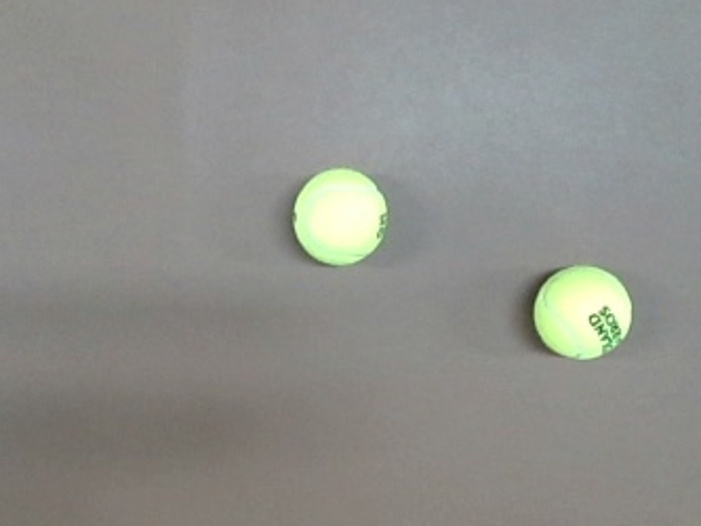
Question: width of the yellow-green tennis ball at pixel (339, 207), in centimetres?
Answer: About 6.5 centimetres.

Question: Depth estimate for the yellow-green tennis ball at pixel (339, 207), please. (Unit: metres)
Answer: About 0.566 metres.

